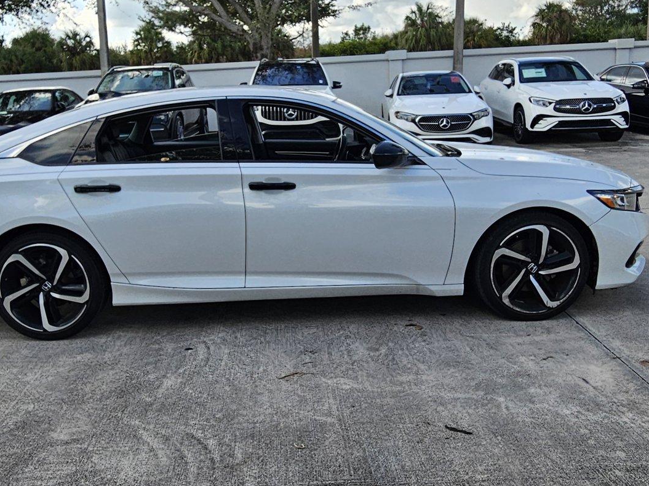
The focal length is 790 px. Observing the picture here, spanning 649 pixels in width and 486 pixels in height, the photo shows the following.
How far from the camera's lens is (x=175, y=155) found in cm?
492

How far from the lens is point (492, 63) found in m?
24.1

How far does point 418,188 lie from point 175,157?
60.4 inches

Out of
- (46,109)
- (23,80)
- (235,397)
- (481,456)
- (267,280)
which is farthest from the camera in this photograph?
(23,80)

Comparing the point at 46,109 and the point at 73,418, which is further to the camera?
the point at 46,109

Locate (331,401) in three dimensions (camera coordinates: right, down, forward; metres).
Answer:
(0.03, 0.79, 3.98)

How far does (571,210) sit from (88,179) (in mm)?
3007

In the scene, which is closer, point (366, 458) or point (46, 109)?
point (366, 458)

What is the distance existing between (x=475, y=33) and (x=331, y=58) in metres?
6.03

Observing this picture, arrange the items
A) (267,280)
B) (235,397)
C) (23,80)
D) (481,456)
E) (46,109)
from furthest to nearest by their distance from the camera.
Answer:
(23,80)
(46,109)
(267,280)
(235,397)
(481,456)

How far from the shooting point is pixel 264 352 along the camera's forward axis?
4.65m

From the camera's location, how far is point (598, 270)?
5.13m

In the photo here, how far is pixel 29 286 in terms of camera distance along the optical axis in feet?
15.9

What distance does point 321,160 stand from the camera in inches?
195

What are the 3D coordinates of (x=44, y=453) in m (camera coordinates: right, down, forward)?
(-1.24, 0.93, 3.48)

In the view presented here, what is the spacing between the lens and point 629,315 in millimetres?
5232

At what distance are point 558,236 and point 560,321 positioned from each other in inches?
21.7

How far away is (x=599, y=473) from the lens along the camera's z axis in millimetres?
3291

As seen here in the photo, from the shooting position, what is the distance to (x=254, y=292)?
16.1ft

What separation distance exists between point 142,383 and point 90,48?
1006 inches

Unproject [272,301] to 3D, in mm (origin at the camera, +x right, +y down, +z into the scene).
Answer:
(-380, 421, 5713)

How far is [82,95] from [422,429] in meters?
21.6
